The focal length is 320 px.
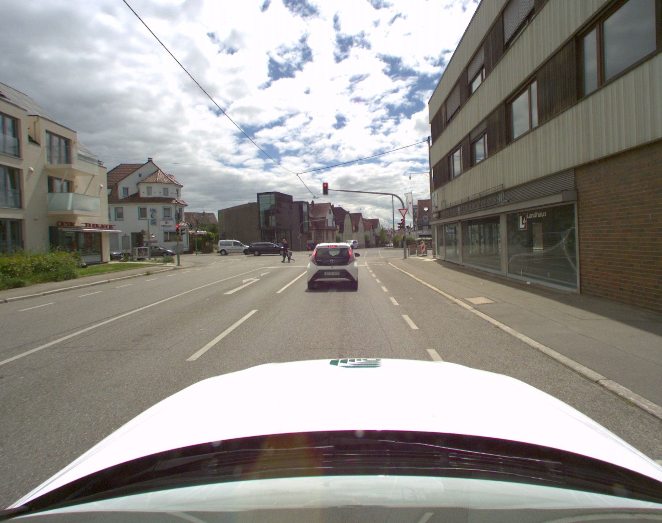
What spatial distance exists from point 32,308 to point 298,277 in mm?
8029

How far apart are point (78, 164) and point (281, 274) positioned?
18139 mm

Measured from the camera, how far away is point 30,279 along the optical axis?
13623 mm

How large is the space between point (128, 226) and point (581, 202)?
5123 cm

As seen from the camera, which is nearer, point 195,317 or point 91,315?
point 195,317

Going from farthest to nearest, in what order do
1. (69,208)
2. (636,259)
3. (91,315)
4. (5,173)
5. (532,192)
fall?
1. (69,208)
2. (5,173)
3. (532,192)
4. (91,315)
5. (636,259)

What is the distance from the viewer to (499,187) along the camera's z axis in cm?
1077

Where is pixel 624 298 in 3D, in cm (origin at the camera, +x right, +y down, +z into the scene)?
(585, 73, 599)

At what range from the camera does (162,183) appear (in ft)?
150

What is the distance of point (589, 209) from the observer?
6.68 m

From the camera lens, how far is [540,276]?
29.8 ft

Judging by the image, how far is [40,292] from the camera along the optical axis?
39.6 feet

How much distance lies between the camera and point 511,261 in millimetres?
10807

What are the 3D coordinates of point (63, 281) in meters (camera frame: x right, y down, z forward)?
(-11.74, 0.82, 14.83)

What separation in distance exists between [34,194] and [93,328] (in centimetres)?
1894

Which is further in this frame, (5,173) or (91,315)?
(5,173)

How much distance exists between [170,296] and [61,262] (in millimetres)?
9037

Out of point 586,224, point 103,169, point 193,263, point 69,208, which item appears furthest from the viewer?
point 193,263

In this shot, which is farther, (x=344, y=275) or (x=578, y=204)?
(x=344, y=275)

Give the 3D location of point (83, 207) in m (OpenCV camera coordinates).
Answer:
(-15.78, -3.46, 21.14)

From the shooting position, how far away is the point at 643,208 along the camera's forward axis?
17.6ft

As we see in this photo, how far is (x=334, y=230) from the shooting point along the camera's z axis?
78142 mm

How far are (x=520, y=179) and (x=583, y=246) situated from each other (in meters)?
3.10
